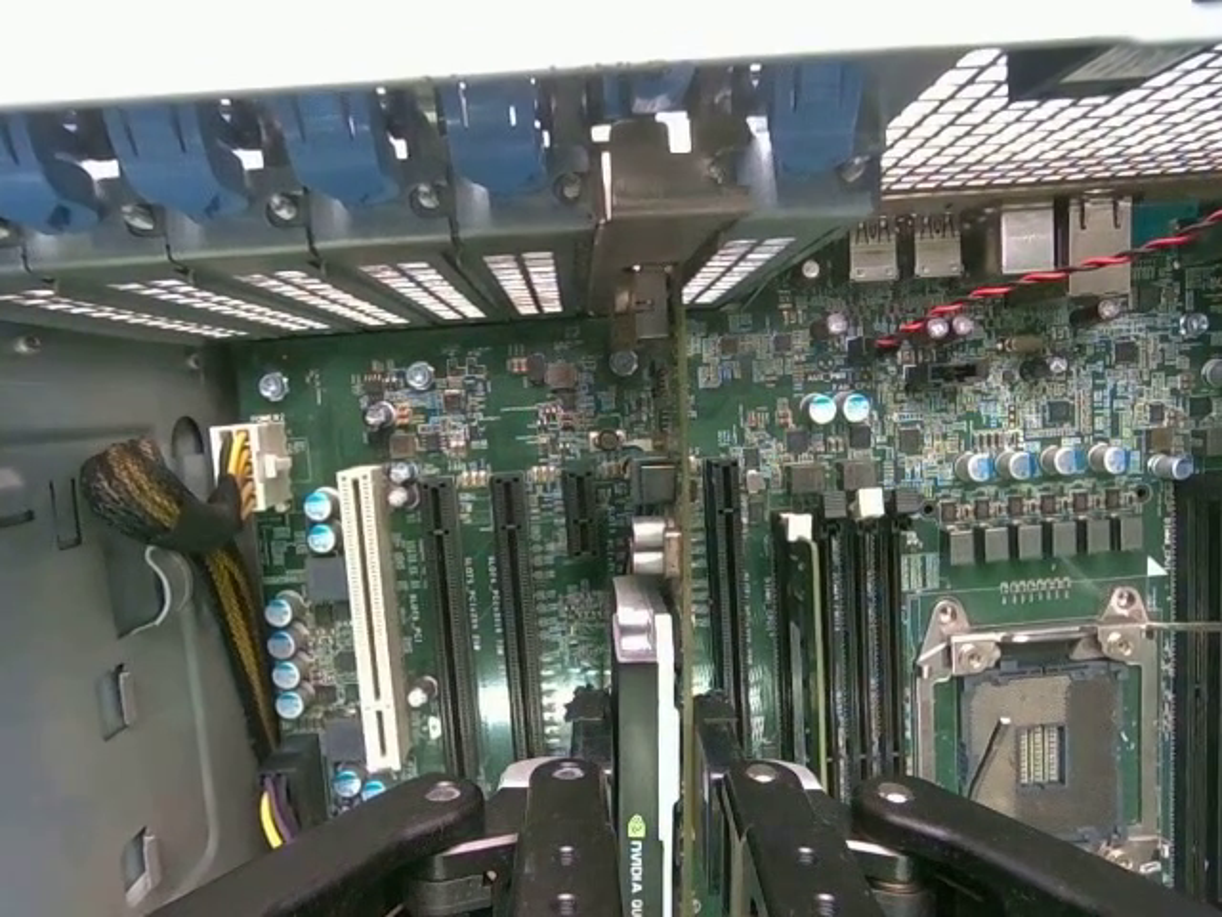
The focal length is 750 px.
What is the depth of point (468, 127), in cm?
9.5
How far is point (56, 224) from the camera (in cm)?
10.0
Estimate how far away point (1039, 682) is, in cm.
22.9
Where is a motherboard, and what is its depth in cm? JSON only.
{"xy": [923, 488], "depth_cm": 22.4}
